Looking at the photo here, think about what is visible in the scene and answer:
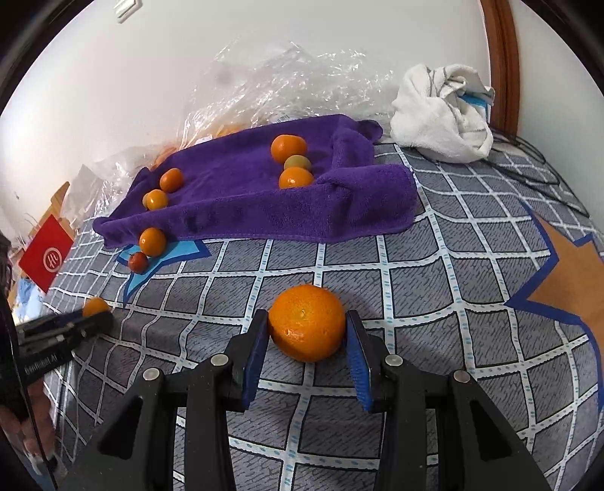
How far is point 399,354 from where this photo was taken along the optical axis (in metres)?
0.105

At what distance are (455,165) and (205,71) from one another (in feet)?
1.682

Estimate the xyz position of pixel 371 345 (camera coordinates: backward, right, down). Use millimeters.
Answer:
(-86, 26, 35)

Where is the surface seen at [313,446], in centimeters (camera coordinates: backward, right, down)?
(-8.0, 0.3, 8.5)

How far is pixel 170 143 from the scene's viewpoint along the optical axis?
42.4cm

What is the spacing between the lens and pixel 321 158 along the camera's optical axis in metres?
0.260

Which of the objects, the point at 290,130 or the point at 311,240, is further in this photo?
the point at 290,130

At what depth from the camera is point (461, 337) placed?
3.62 inches

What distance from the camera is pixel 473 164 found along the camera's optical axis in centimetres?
20.7

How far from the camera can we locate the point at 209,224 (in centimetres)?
19.5

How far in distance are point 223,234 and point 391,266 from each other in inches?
5.60

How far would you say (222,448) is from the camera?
0.041 metres

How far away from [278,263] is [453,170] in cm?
20.7

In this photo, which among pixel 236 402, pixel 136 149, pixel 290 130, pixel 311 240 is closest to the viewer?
pixel 236 402

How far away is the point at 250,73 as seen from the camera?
13.51 inches

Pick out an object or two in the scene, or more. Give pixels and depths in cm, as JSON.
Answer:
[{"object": "white cloth", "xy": [442, 113], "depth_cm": 17.8}]

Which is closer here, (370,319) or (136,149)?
(370,319)

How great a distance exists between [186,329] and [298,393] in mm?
90
